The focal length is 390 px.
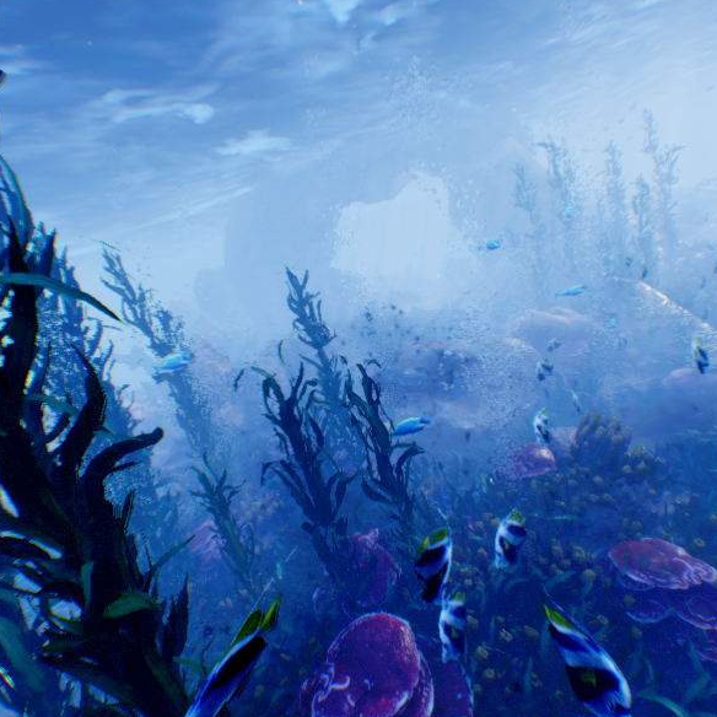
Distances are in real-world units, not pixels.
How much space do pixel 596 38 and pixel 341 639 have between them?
26789 mm

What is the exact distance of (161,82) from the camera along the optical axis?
12.5 metres

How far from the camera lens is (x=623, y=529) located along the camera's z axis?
244 inches

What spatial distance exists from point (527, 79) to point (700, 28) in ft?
34.4

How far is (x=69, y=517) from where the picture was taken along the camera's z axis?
1895 mm

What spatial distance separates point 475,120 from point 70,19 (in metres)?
25.5

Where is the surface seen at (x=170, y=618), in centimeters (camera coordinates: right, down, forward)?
(-111, 153, 236)

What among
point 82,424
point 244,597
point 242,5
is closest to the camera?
point 82,424

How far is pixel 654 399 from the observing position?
9.29 metres

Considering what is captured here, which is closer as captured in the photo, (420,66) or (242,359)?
(420,66)

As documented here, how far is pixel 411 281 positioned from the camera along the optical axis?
45.6 m

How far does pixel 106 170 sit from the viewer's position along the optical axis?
18.2m

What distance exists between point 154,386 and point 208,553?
16.0 metres

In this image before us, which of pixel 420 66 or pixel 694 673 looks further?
pixel 420 66

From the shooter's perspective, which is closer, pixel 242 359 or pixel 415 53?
pixel 415 53

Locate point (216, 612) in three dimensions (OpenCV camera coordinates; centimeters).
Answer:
(-265, 474, 746)

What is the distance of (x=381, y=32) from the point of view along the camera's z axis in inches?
515

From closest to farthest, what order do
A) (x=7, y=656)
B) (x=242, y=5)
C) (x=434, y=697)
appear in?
(x=7, y=656) → (x=434, y=697) → (x=242, y=5)

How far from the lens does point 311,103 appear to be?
56.6 ft

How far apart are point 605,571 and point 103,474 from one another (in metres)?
6.51

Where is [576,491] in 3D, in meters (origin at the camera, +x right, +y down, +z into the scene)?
(3.97, 2.41, 7.04)

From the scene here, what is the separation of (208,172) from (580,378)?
72.2ft

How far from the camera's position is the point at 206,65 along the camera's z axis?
12.2 m
